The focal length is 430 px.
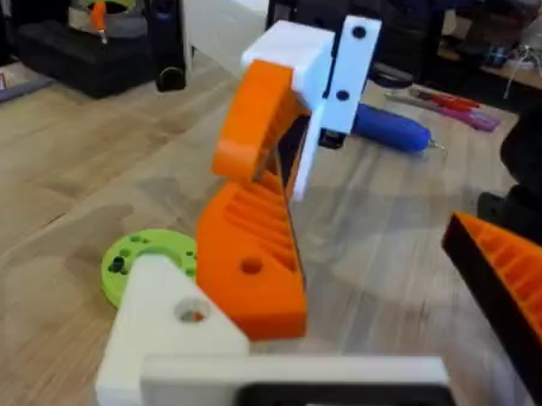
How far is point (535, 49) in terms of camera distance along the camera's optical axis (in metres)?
1.535

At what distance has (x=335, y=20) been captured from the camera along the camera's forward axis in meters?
0.233

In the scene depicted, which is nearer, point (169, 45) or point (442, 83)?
point (169, 45)

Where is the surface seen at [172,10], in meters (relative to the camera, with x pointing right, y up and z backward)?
(-0.075, 0.145, -0.323)

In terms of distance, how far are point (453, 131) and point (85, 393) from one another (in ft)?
2.260

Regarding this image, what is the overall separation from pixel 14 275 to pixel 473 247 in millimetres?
334

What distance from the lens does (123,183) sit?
462 mm

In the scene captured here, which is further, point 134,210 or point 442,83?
point 442,83

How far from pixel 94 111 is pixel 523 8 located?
59.12 inches

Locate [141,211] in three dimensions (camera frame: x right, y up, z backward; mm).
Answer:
(-131, -8, -431)

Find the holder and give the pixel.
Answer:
[132, 250]

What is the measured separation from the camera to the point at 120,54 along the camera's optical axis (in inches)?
23.97

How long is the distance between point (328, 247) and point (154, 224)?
0.575 feet

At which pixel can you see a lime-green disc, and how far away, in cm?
[114, 283], 32.7 cm

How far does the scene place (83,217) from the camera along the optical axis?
0.407 meters

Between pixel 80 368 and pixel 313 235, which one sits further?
pixel 313 235

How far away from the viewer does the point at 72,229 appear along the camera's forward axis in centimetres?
39.2

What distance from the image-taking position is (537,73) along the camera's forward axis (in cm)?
146.9

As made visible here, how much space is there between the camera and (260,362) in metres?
0.089
